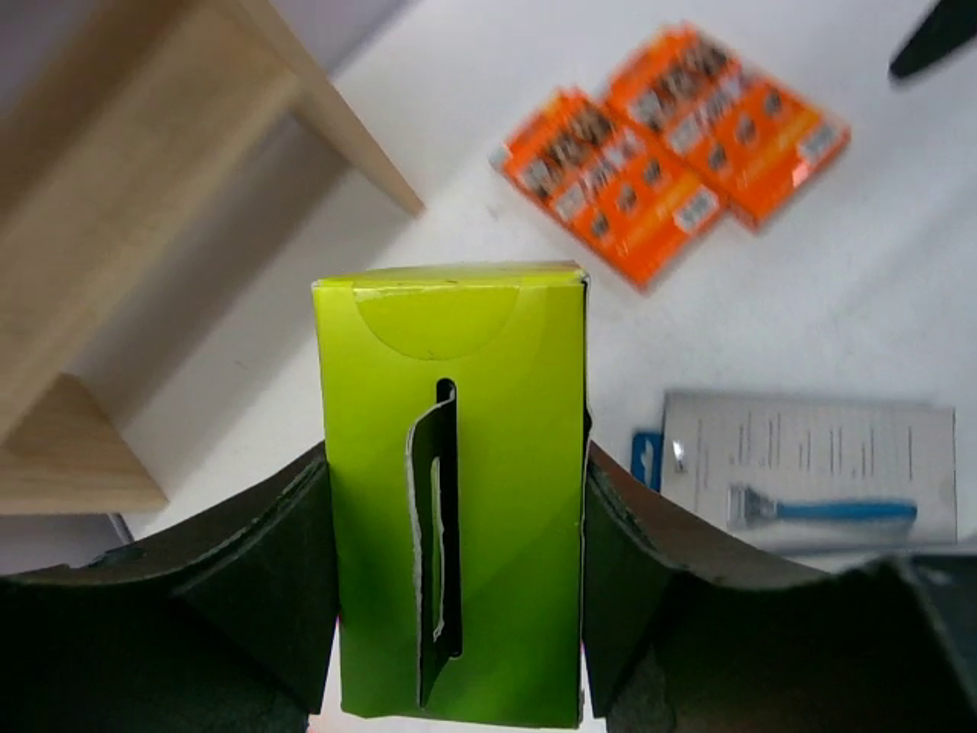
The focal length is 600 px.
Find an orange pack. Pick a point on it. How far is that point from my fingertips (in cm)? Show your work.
Where the fingertips would meet: pixel (465, 443), depth ~ 14.9 cm
Orange pack: pixel (754, 141), depth ~ 48.6 cm
Ahead = object depth - fingertip depth = 48.6 - 14.9 = 33.7 cm
Right of the fingertips ~ 22.5 cm
Down from the fingertips ~ -20.7 cm
Total distance = sqrt(ahead**2 + right**2 + down**2) = sqrt(33.7**2 + 22.5**2 + (-20.7)**2) = 45.5 cm
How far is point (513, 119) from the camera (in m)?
0.58
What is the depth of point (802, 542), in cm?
40.7
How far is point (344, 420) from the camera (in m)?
0.12
